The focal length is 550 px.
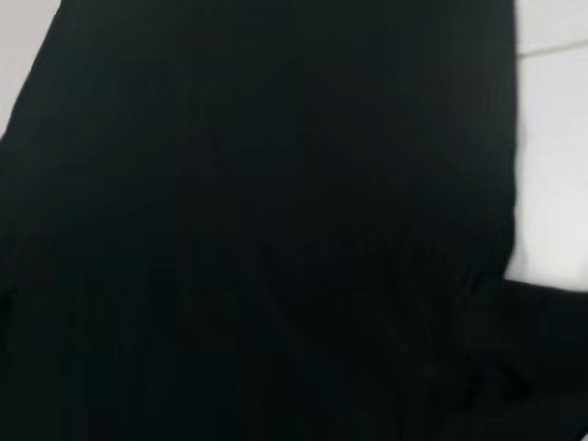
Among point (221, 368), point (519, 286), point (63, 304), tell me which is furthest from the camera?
point (63, 304)

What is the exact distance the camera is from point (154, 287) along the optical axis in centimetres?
38.1

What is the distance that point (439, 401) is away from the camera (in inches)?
10.10

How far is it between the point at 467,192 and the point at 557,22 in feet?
0.388

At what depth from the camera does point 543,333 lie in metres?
0.251

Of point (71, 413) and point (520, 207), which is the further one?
point (71, 413)

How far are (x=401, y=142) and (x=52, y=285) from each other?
29.1 cm

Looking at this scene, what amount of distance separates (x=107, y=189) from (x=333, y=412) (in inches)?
11.18

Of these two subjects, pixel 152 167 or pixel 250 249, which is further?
pixel 152 167

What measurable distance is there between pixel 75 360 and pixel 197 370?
0.359 ft

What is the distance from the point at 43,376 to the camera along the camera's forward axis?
0.393 meters

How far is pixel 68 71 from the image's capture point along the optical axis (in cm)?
60.4

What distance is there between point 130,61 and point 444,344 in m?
0.425

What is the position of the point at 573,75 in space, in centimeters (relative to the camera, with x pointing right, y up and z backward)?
(14.8, 7.9, -30.4)

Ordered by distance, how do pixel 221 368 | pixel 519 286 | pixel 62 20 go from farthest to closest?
pixel 62 20, pixel 221 368, pixel 519 286

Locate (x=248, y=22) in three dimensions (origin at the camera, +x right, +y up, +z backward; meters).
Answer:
(-0.043, 0.170, -0.475)

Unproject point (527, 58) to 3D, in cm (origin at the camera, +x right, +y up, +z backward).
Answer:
(13.0, 9.3, -32.0)

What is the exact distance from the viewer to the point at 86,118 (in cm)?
53.9

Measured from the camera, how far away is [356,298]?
0.300 metres

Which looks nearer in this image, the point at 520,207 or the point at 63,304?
the point at 520,207

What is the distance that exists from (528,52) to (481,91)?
0.034 metres

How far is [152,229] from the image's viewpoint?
0.411m

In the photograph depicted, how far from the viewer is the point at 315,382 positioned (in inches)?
11.36
